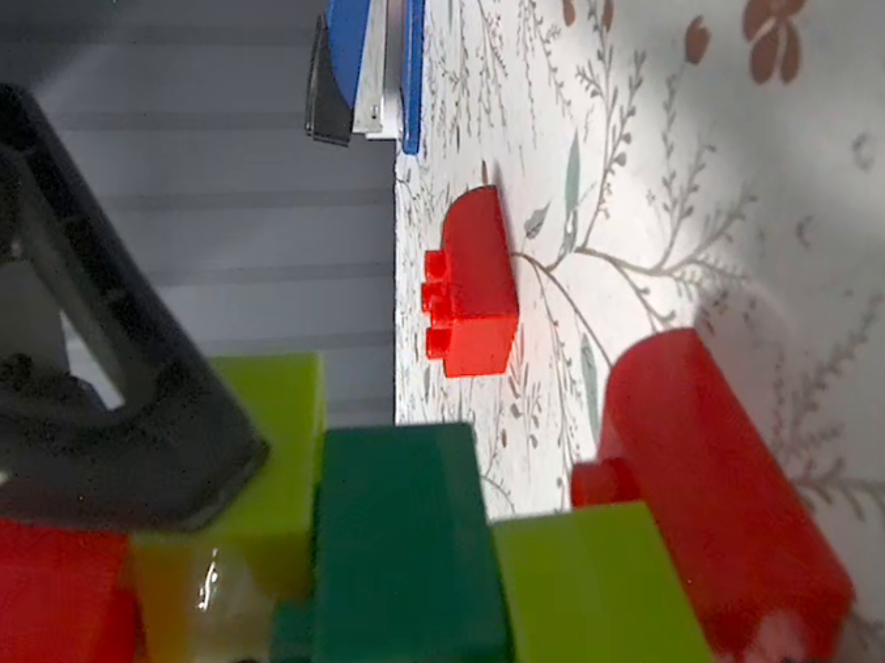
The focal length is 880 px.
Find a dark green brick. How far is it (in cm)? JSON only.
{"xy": [395, 556], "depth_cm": 9.5}
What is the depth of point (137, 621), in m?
0.10
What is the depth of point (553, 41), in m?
0.20
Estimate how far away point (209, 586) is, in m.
0.10
